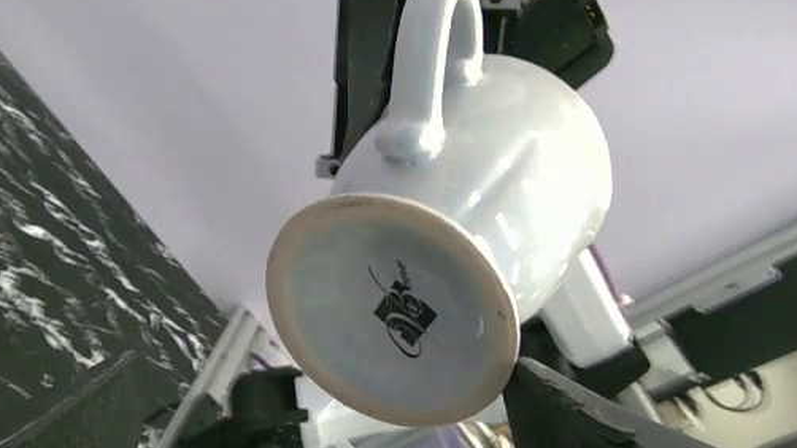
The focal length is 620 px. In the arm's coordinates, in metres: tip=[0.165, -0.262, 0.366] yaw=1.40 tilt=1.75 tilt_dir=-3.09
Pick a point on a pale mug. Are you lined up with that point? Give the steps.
Pale mug: pixel (405, 278)
Where the gripper would land if lowered vertically: (324, 369)
Gap right in the picture ≈ -0.006 m (measured parallel to the ground, though from here the point appears right of the landing spot)
Gap up in the picture ≈ 0.005 m
Picture right, in the arm's axes = (cos(yaw), sin(yaw)) = (cos(1.40), sin(1.40)) = (0.170, 0.985)
Picture up, in the arm's axes = (-sin(yaw), cos(yaw)) = (-0.985, 0.170)
Move = gap right · picture right + gap up · picture up = -0.006 · (0.170, 0.985) + 0.005 · (-0.985, 0.170) = (-0.006, -0.005) m
New position = tip + move = (0.165, -0.262) + (-0.006, -0.005) = (0.159, -0.267) m
Length of the move = √((-0.006)² + (-0.005)²) = 0.008 m
Lined up (within 0.02 m)? 0.008 < 0.02, so yes
